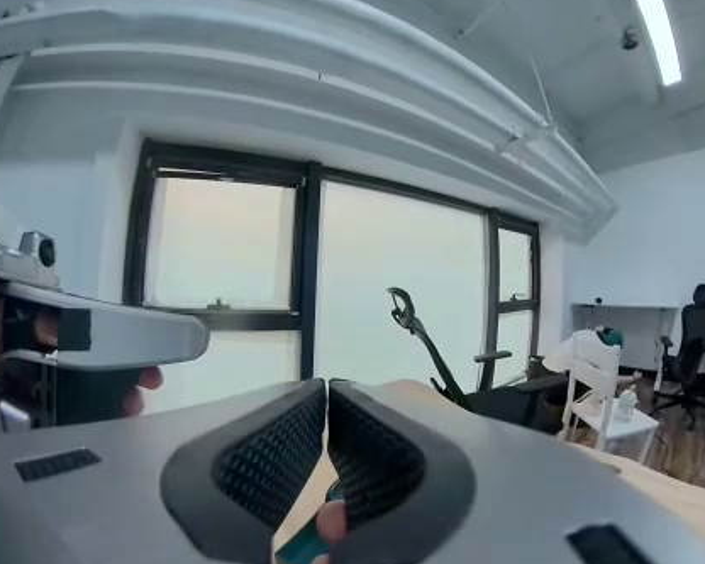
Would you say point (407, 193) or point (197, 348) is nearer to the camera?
point (197, 348)

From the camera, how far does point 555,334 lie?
238.4cm

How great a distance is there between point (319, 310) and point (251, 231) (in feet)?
1.921

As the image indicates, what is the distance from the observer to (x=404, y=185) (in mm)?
1660

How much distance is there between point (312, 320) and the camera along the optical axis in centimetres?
135.8

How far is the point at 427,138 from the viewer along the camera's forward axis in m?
1.378

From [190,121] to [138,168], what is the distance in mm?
366

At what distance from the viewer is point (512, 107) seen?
100.7cm

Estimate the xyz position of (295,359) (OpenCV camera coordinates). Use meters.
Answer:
(-0.306, 0.434, 1.361)

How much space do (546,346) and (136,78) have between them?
3899 mm

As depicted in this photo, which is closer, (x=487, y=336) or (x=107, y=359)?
(x=107, y=359)

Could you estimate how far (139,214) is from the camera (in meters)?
0.919

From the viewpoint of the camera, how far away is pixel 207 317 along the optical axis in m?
1.135

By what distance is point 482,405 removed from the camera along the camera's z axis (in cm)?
123.7

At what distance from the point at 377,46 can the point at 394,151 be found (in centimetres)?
60.3

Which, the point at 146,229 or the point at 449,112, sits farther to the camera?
the point at 449,112

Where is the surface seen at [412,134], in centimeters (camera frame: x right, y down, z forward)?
(36.8, -85.5, 132.2)

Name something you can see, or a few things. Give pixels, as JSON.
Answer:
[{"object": "green box", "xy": [294, 549]}]
